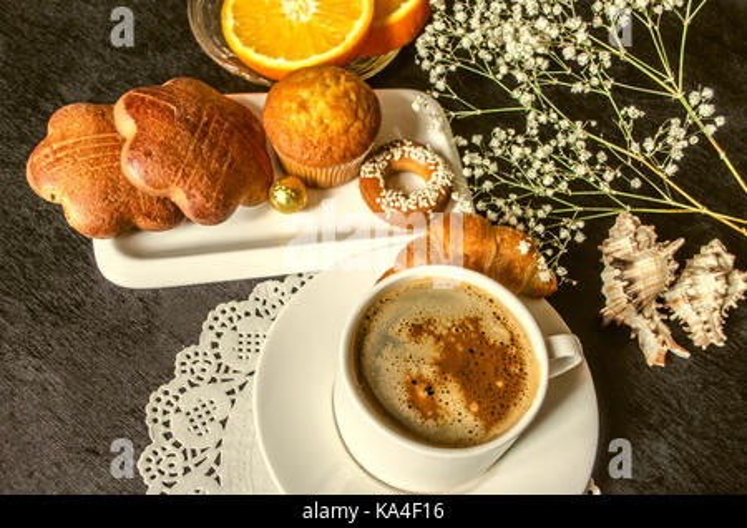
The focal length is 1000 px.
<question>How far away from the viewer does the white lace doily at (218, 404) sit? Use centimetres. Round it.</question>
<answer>46</answer>
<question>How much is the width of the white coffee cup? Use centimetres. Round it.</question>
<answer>8</answer>
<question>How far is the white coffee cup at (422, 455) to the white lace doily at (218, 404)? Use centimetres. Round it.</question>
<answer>12</answer>
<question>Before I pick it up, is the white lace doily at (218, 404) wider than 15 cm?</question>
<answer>yes</answer>
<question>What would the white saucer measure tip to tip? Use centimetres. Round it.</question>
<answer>14</answer>
